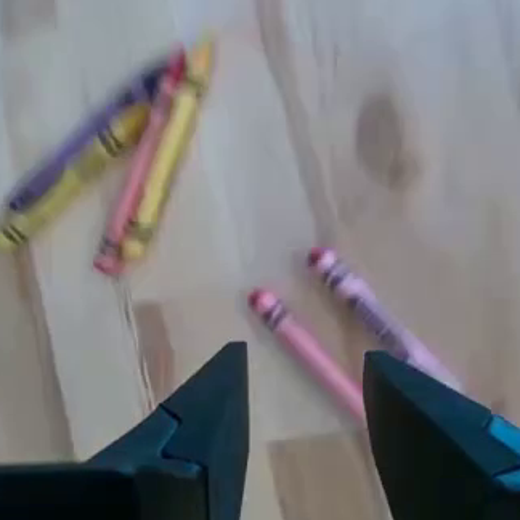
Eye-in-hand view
- Drawing a vertical line through the red crayon seen at x=108, y=264, how many of the pink crayon seen at x=300, y=342 and the red crayon seen at x=108, y=264 lie strictly to its left in the picture: one or none?
- None
- If this photo were rotated a quarter turn clockwise, which part would the yellow crayon seen at x=175, y=135 end up in, top or bottom?
- Top
- If a person described the pink crayon seen at x=300, y=342 as being to the left of the yellow crayon seen at x=175, y=135 here, did they get it right?
- No
- If a scanner read this picture from top to bottom, which of the yellow crayon seen at x=175, y=135 or the red crayon seen at x=108, y=264 would get scanned last?
- The red crayon
- Reading the photo as a north-up map, which of the yellow crayon seen at x=175, y=135 or the pink crayon seen at x=300, y=342 would you reach first when walking in from its southern edge?
- The pink crayon
